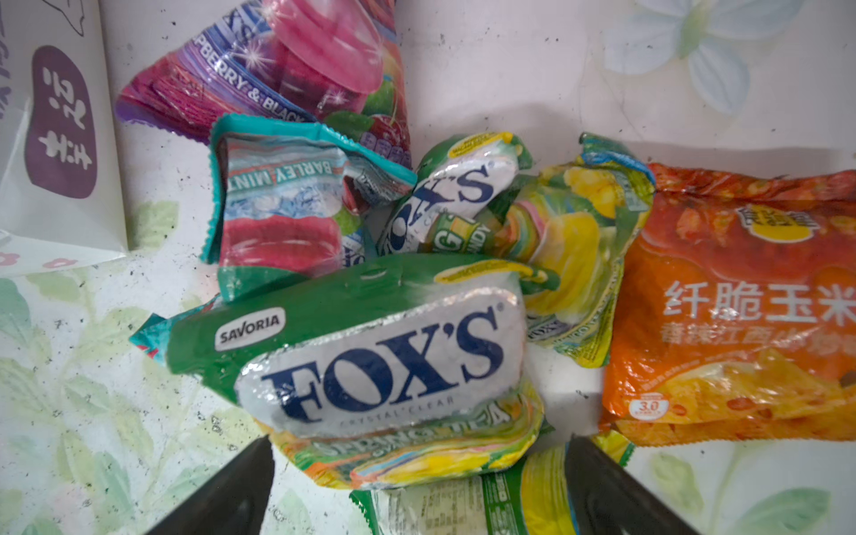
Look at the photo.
1. left or right for the green packet at pixel (512, 502)
I'm going with right.
2. how far do the fingers have to go forward to get to the green packet at pixel (512, 502)
Report lengths in cm.
Looks like 2.2 centimetres.
